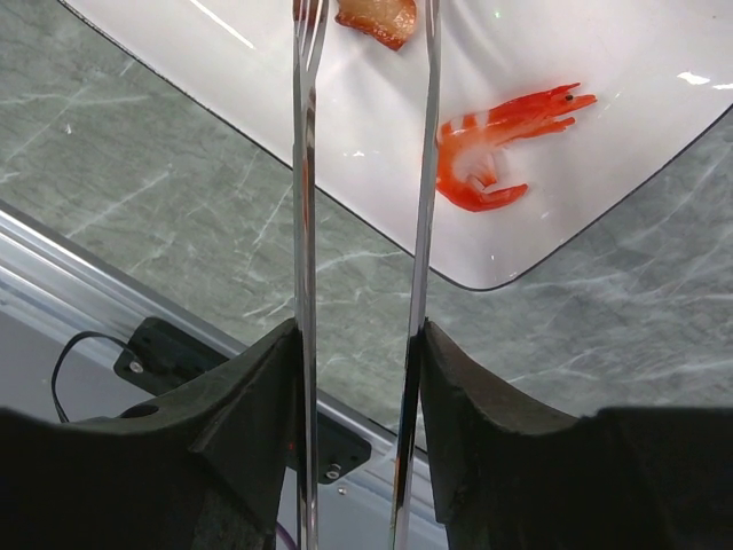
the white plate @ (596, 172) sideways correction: Right: 3.9 inches
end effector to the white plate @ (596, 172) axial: 2.9 inches
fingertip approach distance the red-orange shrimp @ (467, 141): 3.5 inches
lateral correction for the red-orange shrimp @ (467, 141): Right
